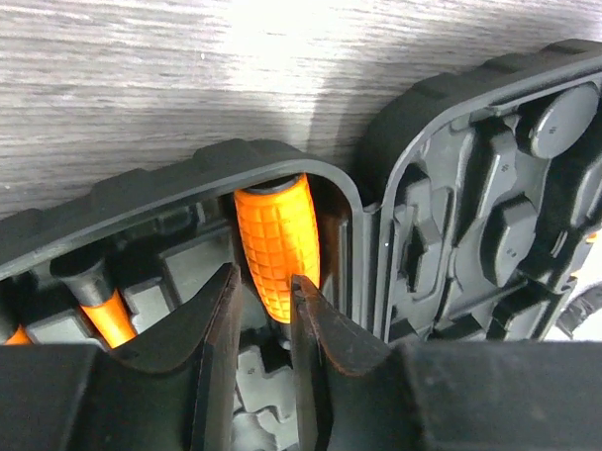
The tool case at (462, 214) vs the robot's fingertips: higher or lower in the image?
Higher

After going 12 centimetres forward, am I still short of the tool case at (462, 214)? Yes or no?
No

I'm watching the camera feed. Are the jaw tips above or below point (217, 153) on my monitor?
Below

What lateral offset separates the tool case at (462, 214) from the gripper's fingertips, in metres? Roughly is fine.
Right by 0.10 metres

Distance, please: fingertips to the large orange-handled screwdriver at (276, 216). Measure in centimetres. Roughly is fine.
About 3 centimetres

